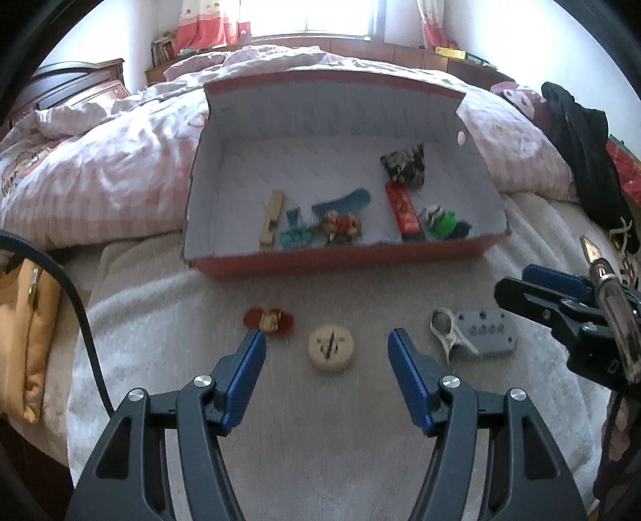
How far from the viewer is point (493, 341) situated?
155 mm

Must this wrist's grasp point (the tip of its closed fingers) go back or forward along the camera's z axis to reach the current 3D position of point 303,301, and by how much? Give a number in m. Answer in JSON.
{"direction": "forward", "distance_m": 0.058}

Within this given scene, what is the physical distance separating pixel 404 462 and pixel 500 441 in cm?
9.0

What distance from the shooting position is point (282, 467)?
0.11 meters

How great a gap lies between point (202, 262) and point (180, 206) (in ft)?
0.35

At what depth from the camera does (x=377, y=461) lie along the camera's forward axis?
11.3 centimetres

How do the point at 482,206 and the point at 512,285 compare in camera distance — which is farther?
the point at 482,206

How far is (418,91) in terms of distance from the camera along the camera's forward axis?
0.646 ft

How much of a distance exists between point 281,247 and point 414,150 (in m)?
0.16

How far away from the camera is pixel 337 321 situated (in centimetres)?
17.9

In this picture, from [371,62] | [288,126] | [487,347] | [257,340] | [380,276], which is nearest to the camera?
[257,340]

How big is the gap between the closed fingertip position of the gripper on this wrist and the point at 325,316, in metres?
0.05

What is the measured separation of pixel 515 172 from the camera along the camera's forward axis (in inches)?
10.75

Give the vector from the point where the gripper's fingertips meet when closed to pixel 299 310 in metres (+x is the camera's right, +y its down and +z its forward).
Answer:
(-0.019, -0.003, 0.053)

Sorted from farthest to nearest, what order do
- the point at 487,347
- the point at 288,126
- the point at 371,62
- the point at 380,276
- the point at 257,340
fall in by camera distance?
the point at 371,62 > the point at 288,126 > the point at 380,276 > the point at 487,347 > the point at 257,340

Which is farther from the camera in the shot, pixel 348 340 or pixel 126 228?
pixel 126 228

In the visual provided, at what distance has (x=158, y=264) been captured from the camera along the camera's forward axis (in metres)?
0.21

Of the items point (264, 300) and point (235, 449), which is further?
point (264, 300)

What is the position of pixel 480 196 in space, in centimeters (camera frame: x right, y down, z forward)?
(16.7, -7.8, 21.9)

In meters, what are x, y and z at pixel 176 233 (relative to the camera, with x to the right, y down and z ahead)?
(-0.166, -0.039, 0.236)

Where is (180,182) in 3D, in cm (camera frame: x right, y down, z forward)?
(-15.7, -9.3, 22.0)

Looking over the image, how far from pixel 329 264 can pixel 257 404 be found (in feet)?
0.38

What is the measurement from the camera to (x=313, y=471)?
0.359 ft

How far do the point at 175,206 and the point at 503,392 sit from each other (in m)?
0.35

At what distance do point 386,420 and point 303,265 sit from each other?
12.7 centimetres

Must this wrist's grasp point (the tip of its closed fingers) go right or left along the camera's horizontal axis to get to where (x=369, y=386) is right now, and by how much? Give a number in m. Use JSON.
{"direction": "right", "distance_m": 0.029}

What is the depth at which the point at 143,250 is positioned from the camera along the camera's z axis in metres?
0.22
